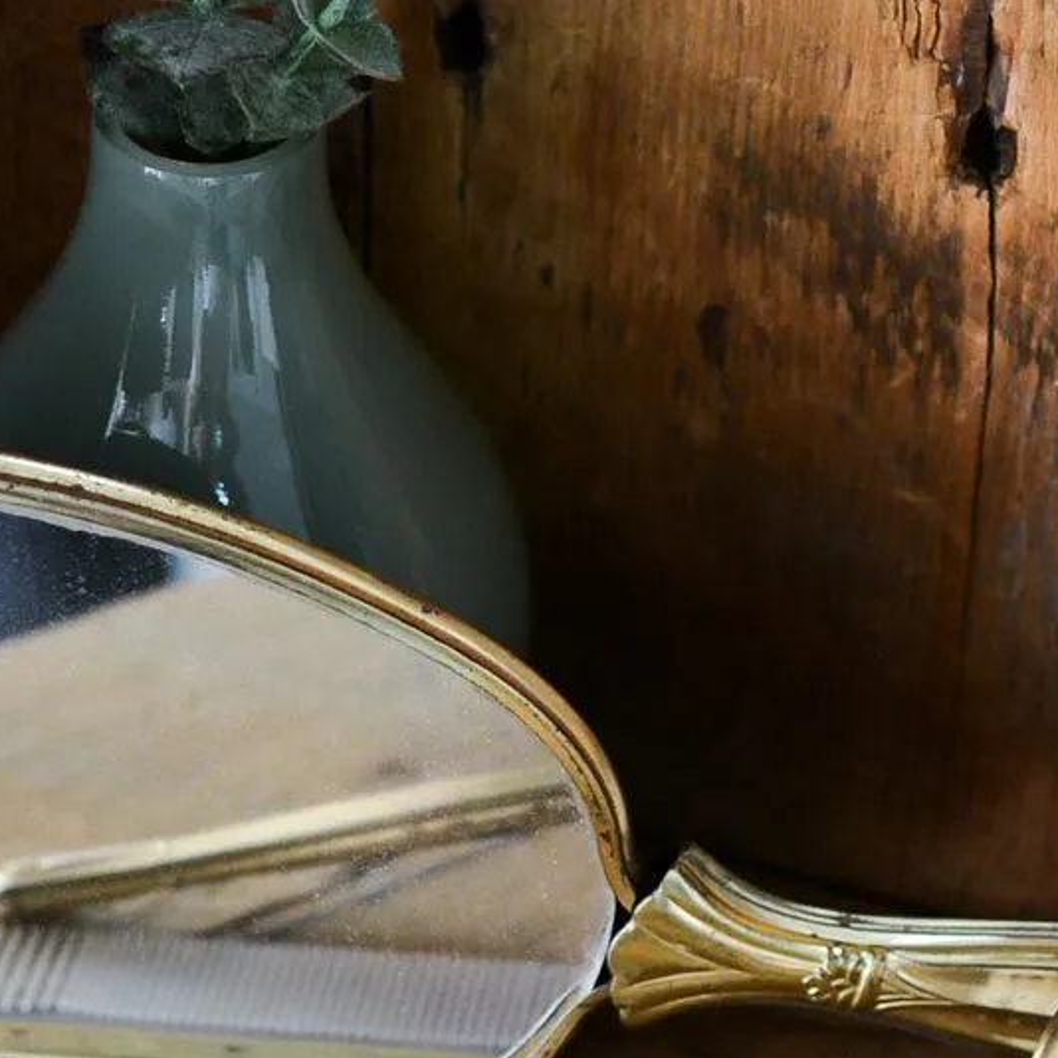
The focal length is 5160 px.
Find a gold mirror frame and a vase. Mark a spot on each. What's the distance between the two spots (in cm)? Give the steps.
Gold mirror frame: at (96, 516), depth ~ 71.9 cm
Vase: at (256, 375), depth ~ 74.2 cm
Offset across the image ~ 3.0 cm
Depth offset = 74.2 - 71.9 = 2.3 cm
Total distance = sqrt(offset across the image**2 + depth offset**2) = sqrt(3.0**2 + 2.3**2) = 3.8 cm
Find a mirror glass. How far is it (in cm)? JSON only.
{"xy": [30, 862], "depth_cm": 75.6}
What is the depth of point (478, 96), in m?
0.785
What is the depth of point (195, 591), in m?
0.729
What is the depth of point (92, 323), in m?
0.741
